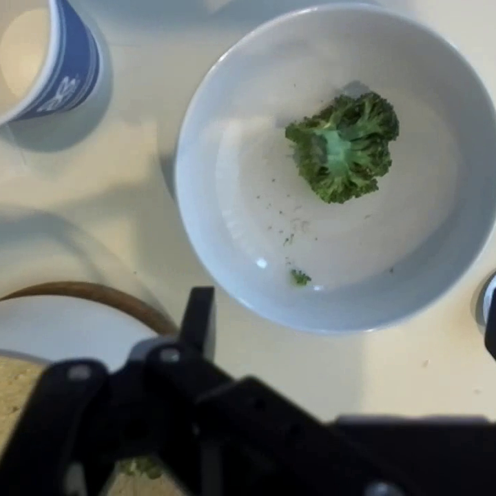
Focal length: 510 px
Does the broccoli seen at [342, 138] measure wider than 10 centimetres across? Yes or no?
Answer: no
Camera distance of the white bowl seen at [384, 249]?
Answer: approximately 32.4 centimetres
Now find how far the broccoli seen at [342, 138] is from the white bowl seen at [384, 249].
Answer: approximately 7.6 centimetres
